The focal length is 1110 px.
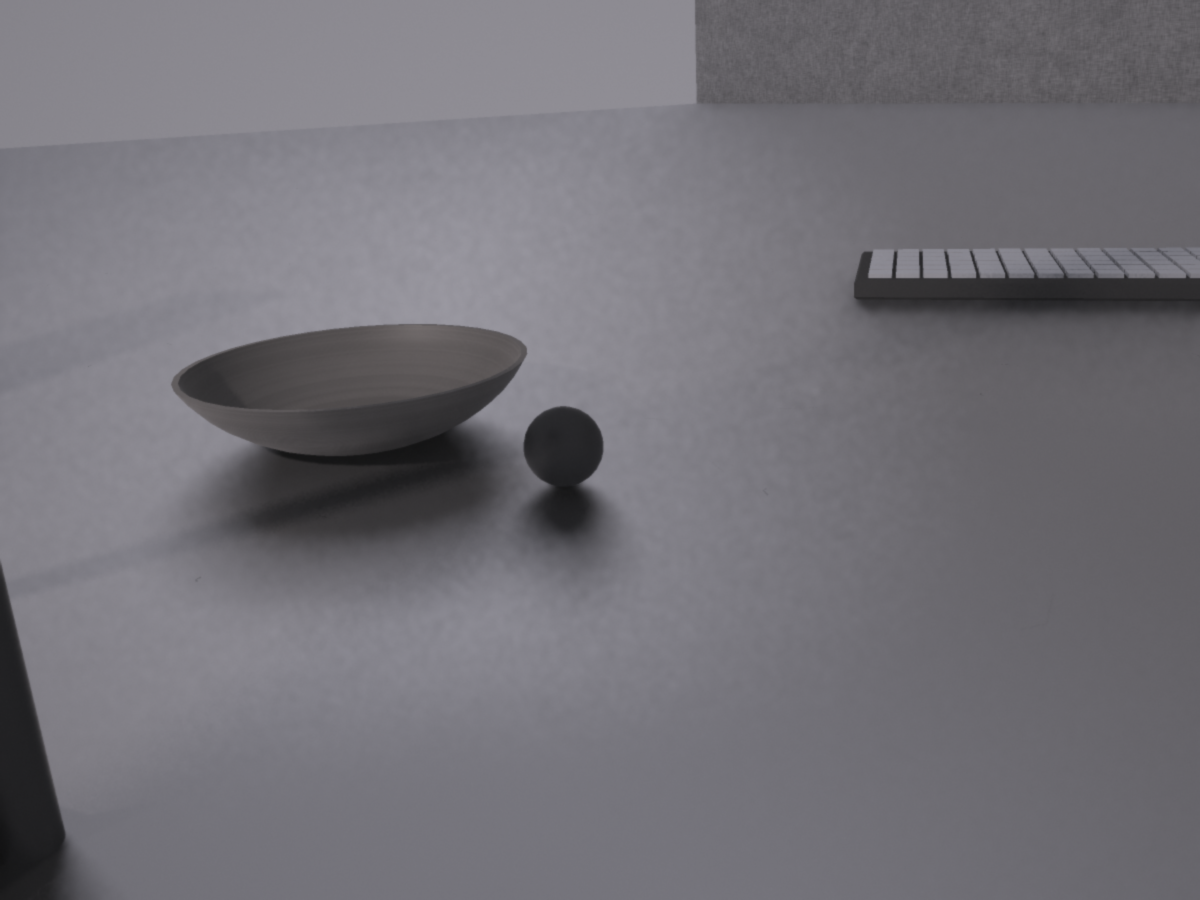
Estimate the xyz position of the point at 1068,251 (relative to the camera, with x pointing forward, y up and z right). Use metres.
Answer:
(0.845, 0.151, 0.356)

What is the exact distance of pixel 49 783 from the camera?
250mm

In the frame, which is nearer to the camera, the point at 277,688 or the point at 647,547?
the point at 277,688

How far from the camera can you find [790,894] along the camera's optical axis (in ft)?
0.75

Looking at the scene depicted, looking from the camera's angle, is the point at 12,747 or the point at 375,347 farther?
the point at 375,347

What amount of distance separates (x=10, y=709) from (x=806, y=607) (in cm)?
22.0

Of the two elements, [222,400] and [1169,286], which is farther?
[1169,286]

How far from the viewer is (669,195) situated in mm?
1511

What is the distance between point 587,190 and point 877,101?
10.226ft

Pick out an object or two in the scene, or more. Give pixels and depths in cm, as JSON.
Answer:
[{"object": "ball", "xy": [563, 446], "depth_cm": 44.2}]

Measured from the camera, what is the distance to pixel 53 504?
46.9cm

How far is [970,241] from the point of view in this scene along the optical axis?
102.0 centimetres

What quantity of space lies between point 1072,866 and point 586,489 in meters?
0.26

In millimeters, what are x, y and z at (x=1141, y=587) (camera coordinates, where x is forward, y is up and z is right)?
(351, -43, 171)

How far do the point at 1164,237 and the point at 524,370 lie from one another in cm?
66.2

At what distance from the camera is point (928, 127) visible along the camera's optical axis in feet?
8.89

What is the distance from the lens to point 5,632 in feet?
0.77

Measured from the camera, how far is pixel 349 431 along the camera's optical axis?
472mm
